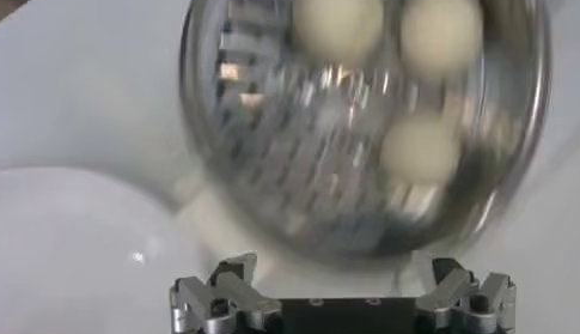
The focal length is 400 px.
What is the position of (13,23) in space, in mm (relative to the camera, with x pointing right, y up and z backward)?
(-265, 138, -396)

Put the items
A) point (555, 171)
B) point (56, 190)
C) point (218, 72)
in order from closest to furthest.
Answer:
point (218, 72)
point (56, 190)
point (555, 171)

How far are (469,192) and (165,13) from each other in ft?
1.17

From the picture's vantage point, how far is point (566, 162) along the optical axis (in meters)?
0.62

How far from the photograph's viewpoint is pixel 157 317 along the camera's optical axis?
1.525ft

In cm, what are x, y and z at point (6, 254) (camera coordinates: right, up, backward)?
(-28.7, -8.9, -41.6)

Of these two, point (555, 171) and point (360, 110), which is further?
point (555, 171)

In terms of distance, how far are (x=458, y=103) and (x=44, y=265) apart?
453 mm

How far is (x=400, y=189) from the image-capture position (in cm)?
34.7

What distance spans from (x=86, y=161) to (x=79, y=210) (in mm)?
52

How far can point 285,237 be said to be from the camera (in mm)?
325

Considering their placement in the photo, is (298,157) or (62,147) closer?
(298,157)

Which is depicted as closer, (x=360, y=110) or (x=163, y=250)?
(x=360, y=110)

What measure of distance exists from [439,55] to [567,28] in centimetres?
41.1

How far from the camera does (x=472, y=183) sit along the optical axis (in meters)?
0.34

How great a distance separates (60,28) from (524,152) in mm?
457

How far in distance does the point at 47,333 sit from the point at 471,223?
0.45 metres

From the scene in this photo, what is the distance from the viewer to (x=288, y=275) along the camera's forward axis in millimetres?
513

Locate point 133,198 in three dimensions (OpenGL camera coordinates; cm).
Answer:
(-16.7, -3.3, -43.4)

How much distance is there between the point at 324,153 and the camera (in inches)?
13.59

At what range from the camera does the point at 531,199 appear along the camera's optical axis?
2.006 ft

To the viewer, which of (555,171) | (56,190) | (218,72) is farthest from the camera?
(555,171)

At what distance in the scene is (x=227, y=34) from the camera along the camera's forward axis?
307mm
